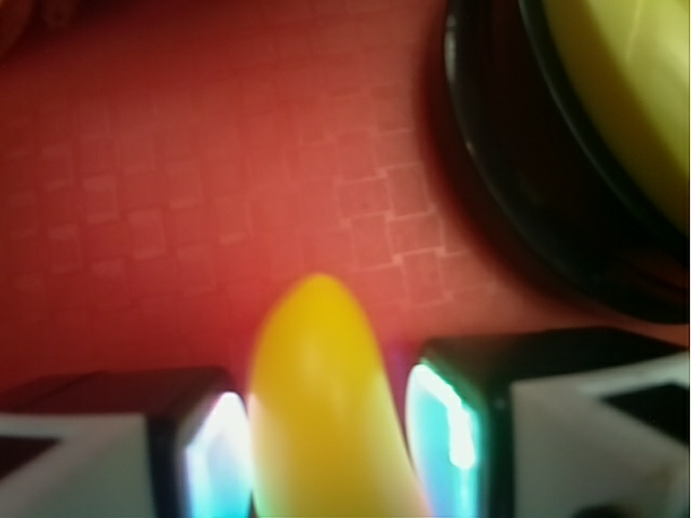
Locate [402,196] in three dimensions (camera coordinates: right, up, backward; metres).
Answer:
(0.014, 0.013, -0.067)

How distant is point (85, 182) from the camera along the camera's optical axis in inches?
2.40

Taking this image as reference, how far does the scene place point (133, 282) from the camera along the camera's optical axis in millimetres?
61

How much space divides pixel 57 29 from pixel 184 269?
0.176ft

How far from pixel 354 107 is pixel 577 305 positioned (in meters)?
0.059

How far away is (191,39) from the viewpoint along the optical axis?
0.212 ft

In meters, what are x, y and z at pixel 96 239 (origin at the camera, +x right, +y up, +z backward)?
(-0.041, 0.004, -0.061)

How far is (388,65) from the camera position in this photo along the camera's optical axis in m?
0.068

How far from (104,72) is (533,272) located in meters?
0.090

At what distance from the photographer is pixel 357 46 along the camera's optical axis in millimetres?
68

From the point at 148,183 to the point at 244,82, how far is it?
0.026m

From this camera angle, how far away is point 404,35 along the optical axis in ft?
0.226

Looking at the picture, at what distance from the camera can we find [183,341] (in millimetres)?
61

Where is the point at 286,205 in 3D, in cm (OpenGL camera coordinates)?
(-0.8, 1.1, -6.4)

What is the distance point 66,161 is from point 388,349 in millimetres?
67

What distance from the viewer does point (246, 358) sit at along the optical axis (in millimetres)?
62

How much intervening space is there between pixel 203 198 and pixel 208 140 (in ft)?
0.035

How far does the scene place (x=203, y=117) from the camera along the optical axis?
0.210ft
